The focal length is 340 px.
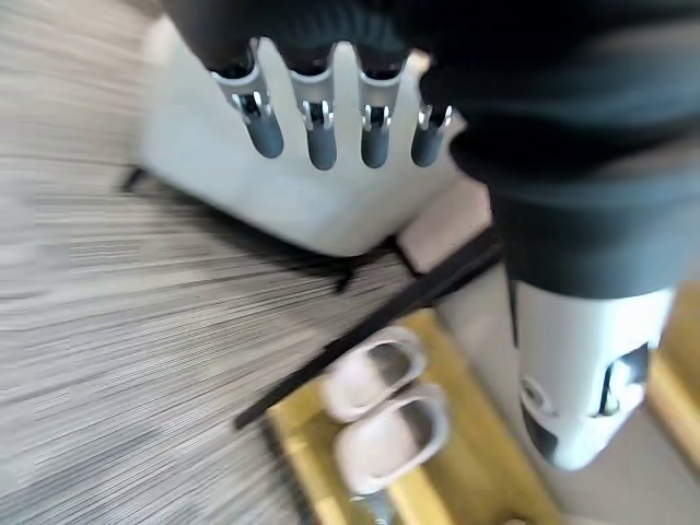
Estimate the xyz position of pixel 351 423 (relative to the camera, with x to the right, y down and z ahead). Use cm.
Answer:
(-0.8, 21.7, 52.3)

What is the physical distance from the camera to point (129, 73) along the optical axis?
107.9 cm

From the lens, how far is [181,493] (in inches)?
23.10

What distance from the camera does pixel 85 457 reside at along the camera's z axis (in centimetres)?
52.8

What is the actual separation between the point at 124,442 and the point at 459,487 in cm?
58.2

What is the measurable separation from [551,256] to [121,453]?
0.71 meters

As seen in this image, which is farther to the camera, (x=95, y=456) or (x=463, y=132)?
(x=95, y=456)

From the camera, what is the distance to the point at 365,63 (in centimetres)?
11.8

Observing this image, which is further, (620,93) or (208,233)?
(208,233)

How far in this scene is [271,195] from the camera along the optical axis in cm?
81.1

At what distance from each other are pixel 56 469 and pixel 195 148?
0.61 meters

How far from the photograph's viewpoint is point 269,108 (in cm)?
14.9

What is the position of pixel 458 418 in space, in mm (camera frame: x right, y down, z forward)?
(191, 256, 643)

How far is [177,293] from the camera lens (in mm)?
775

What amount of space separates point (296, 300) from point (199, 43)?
3.117ft

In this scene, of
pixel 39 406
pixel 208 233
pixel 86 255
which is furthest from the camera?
pixel 208 233

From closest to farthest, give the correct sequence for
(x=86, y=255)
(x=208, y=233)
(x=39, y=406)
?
(x=39, y=406), (x=86, y=255), (x=208, y=233)

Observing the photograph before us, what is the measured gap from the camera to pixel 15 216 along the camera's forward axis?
2.102 ft

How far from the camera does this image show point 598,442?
4.52 inches

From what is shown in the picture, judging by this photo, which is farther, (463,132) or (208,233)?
(208,233)

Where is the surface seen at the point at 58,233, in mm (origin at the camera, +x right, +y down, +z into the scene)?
(-588, -95, 677)

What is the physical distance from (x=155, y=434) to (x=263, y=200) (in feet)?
1.73

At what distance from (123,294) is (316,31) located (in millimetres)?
783
